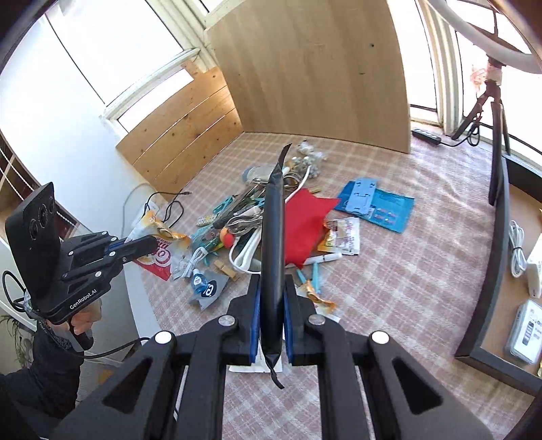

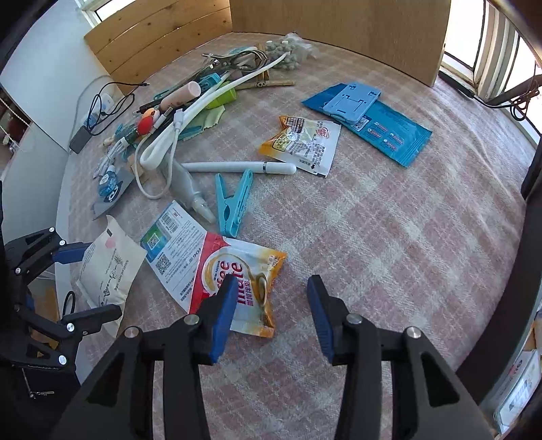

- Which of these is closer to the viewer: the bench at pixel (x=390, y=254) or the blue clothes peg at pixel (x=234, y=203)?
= bench
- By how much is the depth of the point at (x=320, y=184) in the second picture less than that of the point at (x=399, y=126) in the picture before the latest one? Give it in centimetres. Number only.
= 14.1
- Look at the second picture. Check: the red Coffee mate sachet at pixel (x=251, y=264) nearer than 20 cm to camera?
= yes
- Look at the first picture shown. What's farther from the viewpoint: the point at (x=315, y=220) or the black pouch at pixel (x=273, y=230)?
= point at (x=315, y=220)
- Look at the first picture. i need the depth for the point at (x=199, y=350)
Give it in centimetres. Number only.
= 5.8
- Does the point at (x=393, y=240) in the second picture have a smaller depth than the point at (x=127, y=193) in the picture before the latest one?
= yes
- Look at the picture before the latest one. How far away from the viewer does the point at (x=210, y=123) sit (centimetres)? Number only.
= 62.2
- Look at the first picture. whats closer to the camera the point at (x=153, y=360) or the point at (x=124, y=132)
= point at (x=153, y=360)
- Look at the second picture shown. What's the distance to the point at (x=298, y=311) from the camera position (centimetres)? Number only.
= 12.1
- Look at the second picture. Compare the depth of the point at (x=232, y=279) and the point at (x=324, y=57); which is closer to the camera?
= point at (x=232, y=279)
